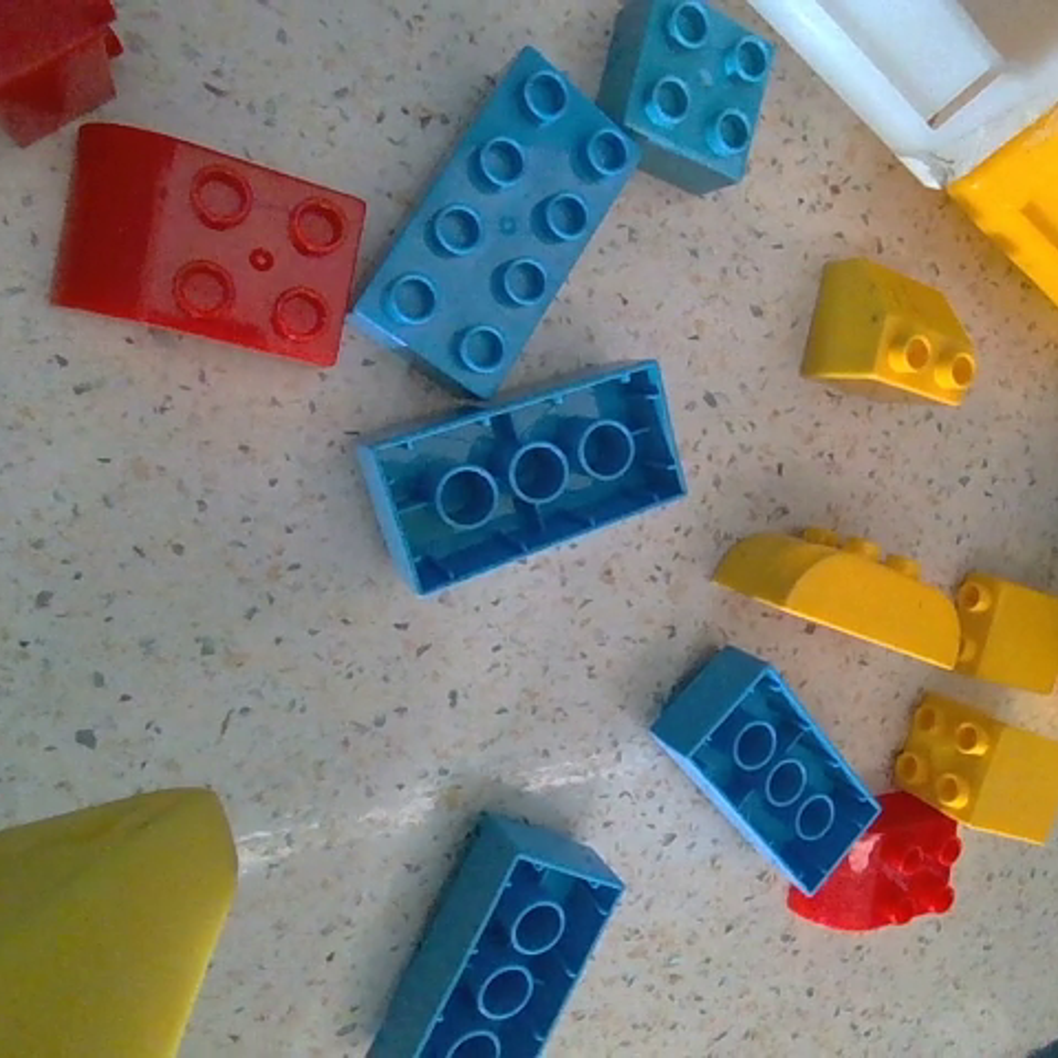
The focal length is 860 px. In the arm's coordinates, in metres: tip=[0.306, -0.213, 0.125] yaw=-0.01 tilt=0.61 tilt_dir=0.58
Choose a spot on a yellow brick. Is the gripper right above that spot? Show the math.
Yellow brick: at (887, 340)
Where the gripper would land: (398, 614)
Error right in the picture ≈ 0.111 m
Error up in the picture ≈ 0.061 m
Picture right, in the arm's axes = (cos(yaw), sin(yaw)) = (cos(-0.01), sin(-0.01)) = (1.000, -0.010)
Picture up, in the arm's axes = (-sin(yaw), cos(yaw)) = (0.010, 1.000)
Move = error right × picture right + error up × picture up = 0.111 × (1.000, -0.010) + 0.061 × (0.010, 1.000) = (0.112, 0.060) m
Target = tip + move = (0.306, -0.213) + (0.112, 0.060) = (0.418, -0.153) m
Length of the move = √(0.112² + 0.060²) = 0.127 m
Lined up (within 0.02 m)? 0.127 ≥ 0.02, so no
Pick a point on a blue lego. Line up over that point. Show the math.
Blue lego: at (530, 902)
Where the gripper would land: (398, 614)
Error right in the picture ≈ 0.022 m
Error up in the picture ≈ -0.065 m
Picture right, in the arm's axes = (cos(yaw), sin(yaw)) = (cos(-0.01), sin(-0.01)) = (1.000, -0.010)
Picture up, in the arm's axes = (-sin(yaw), cos(yaw)) = (0.010, 1.000)
Move = error right × picture right + error up × picture up = 0.022 × (1.000, -0.010) + (-0.065) × (0.010, 1.000) = (0.021, -0.065) m
Target = tip + move = (0.306, -0.213) + (0.021, -0.065) = (0.327, -0.278) m
Length of the move = √(0.021² + (-0.065)²) = 0.068 m
Lined up before moving (within 0.02 m)? 0.068 ≥ 0.02, so no
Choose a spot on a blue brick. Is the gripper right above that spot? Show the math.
Blue brick: at (470, 276)
Where the gripper would land: (398, 614)
Error right in the picture ≈ 0.012 m
Error up in the picture ≈ 0.071 m
Picture right, in the arm's axes = (cos(yaw), sin(yaw)) = (cos(-0.01), sin(-0.01)) = (1.000, -0.010)
Picture up, in the arm's axes = (-sin(yaw), cos(yaw)) = (0.010, 1.000)
Move = error right × picture right + error up × picture up = 0.012 × (1.000, -0.010) + 0.071 × (0.010, 1.000) = (0.013, 0.071) m
Target = tip + move = (0.306, -0.213) + (0.013, 0.071) = (0.319, -0.142) m
Length of the move = √(0.013² + 0.071²) = 0.072 m
Lined up (within 0.02 m)? 0.072 ≥ 0.02, so no
